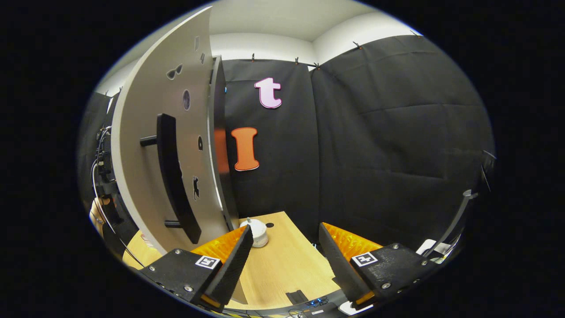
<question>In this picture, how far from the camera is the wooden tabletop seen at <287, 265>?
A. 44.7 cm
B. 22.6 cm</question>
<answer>A. 44.7 cm</answer>
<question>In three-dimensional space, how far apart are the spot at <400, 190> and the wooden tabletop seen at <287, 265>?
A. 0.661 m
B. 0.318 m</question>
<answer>A. 0.661 m</answer>
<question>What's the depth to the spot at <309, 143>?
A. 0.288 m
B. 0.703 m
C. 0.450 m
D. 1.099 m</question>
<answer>D. 1.099 m</answer>
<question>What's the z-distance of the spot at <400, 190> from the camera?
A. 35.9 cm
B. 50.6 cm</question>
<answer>B. 50.6 cm</answer>
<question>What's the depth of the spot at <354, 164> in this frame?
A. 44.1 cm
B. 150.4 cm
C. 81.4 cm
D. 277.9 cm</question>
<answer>C. 81.4 cm</answer>
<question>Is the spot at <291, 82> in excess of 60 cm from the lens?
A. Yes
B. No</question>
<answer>A. Yes</answer>
